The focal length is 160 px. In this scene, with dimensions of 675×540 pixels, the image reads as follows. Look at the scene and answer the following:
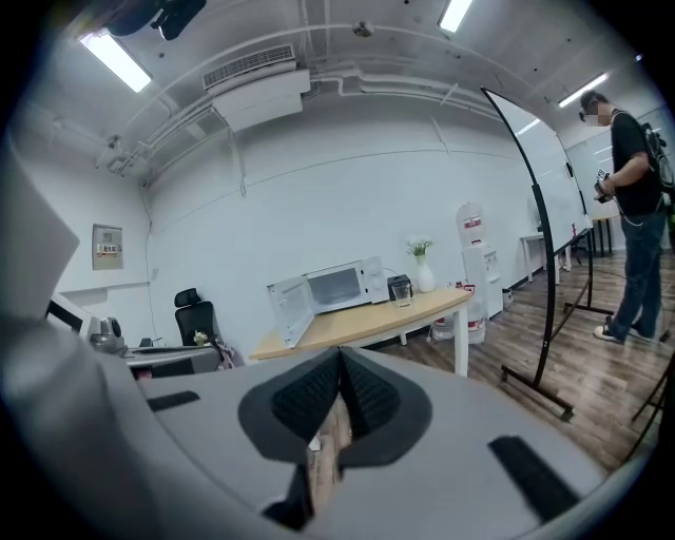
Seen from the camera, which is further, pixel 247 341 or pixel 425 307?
pixel 247 341

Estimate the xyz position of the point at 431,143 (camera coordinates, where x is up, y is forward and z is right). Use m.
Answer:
(1.711, 1.651, 1.240)

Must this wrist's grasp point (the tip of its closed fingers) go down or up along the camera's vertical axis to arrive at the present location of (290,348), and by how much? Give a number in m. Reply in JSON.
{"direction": "down", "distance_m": 0.251}

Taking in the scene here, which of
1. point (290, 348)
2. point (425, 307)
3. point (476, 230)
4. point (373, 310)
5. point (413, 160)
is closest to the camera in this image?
point (290, 348)

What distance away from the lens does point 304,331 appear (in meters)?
0.674

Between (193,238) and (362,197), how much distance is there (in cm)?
211.1

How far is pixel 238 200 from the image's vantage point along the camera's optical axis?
1.574m

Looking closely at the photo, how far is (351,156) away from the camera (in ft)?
5.321

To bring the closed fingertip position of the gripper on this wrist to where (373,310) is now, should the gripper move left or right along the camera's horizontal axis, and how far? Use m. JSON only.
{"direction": "right", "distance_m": 0.173}

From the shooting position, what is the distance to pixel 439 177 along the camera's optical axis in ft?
5.426

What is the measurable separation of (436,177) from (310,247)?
1.762 metres

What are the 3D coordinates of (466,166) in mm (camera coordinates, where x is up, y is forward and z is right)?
(1472, 1665, 1789)

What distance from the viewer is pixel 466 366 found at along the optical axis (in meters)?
0.650

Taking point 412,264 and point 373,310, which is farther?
point 412,264

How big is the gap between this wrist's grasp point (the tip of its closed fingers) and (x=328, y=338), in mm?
529

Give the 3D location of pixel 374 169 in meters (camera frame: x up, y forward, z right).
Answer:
(1.154, 1.630, 0.394)

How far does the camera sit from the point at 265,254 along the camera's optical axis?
159.0 centimetres

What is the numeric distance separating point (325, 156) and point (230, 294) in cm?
192.0

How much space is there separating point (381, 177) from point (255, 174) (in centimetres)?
146.5

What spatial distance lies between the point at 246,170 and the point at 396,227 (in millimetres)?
1896

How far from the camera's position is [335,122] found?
1.613m

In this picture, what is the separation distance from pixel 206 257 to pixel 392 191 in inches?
90.98

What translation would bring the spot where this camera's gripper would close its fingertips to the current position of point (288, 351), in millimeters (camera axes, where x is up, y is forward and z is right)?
(-269, 461, -198)

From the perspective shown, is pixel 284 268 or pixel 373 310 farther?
pixel 284 268

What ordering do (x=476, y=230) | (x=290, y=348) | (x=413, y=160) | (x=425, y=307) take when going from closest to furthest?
(x=290, y=348) < (x=425, y=307) < (x=476, y=230) < (x=413, y=160)

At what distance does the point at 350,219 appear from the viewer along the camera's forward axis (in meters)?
1.621

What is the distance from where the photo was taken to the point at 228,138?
1.494 metres
